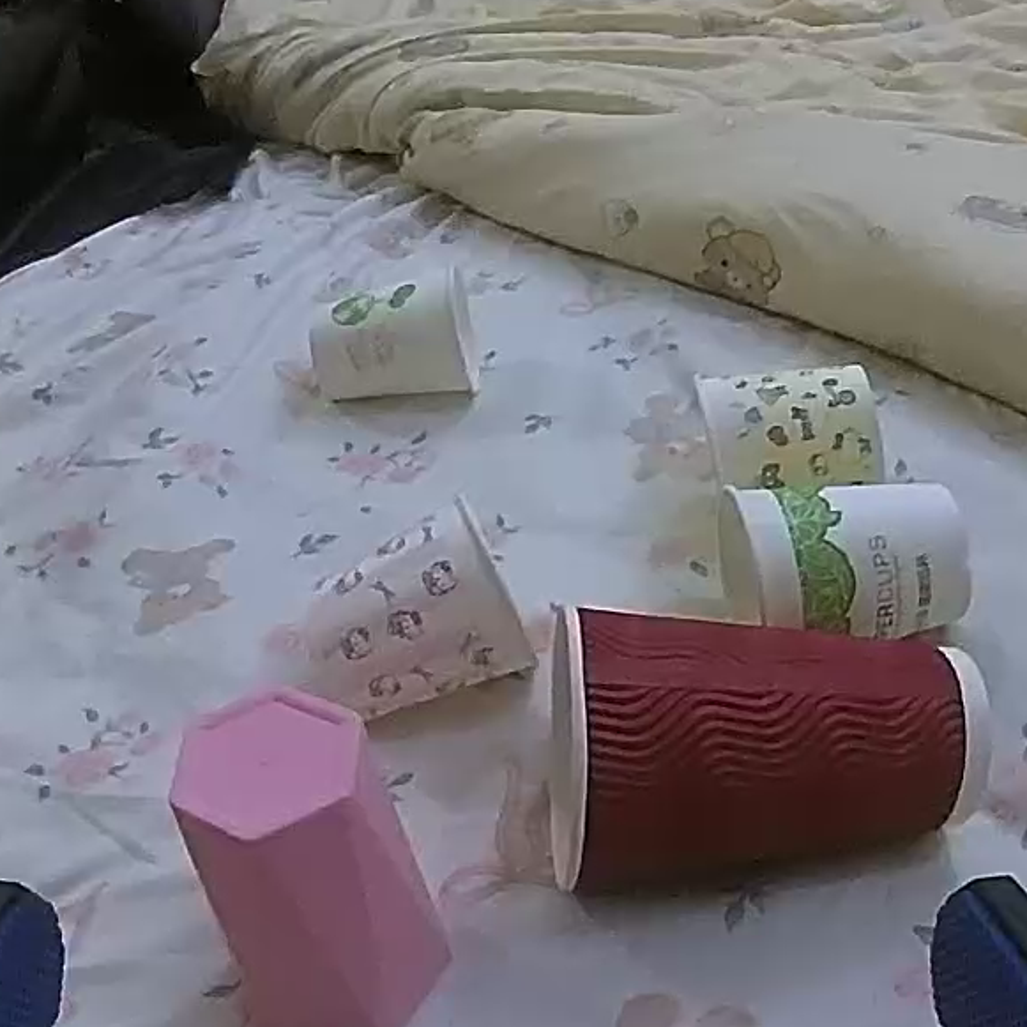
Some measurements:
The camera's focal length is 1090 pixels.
1. Looking through the camera, which side of the pink faceted plastic cup @ column 297, row 847 does the red ribbed paper cup @ column 700, row 745 not sit on, right or left?
left
2. Which way should a virtual pan shift the view, right or left, so that the pink faceted plastic cup @ column 297, row 847 drifts toward the centre?
left
